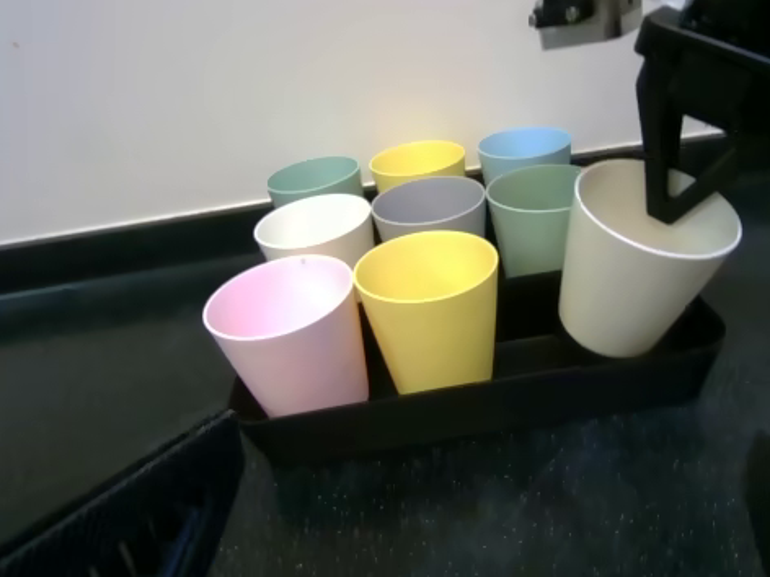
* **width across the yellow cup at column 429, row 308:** 6.6 centimeters
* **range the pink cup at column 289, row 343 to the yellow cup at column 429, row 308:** 6.7 centimeters
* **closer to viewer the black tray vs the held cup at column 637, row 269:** the held cup
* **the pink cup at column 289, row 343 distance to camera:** 24.7 centimeters
